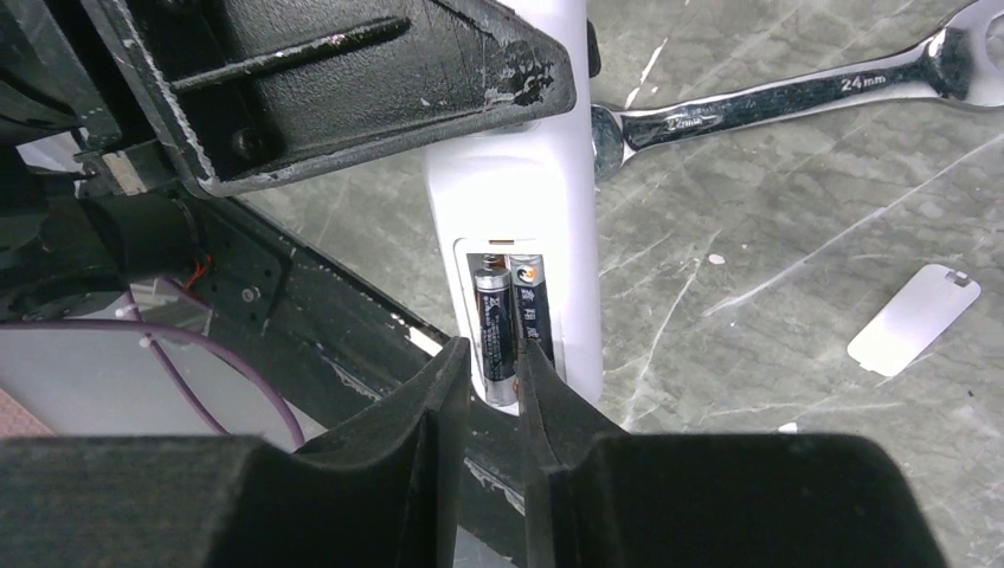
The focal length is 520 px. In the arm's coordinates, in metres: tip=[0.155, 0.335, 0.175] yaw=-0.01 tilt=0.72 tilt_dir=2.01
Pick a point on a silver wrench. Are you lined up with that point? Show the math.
Silver wrench: at (943, 70)
Spot straight below the gripper: (493, 344)
Offset right in the picture ≈ 0.148 m
Offset up in the picture ≈ 0.091 m
Picture right, in the arm's axes = (cos(yaw), sin(yaw)) = (cos(-0.01), sin(-0.01)) = (1.000, -0.010)
Picture up, in the arm's axes = (-sin(yaw), cos(yaw)) = (0.010, 1.000)
Move = offset right × picture right + offset up × picture up = 0.148 × (1.000, -0.010) + 0.091 × (0.010, 1.000) = (0.149, 0.090) m
Target = tip + move = (0.155, 0.335) + (0.149, 0.090) = (0.304, 0.425) m
Length of the move = √(0.149² + 0.090²) = 0.174 m
Lined up (within 0.02 m)? 0.174 ≥ 0.02, so no
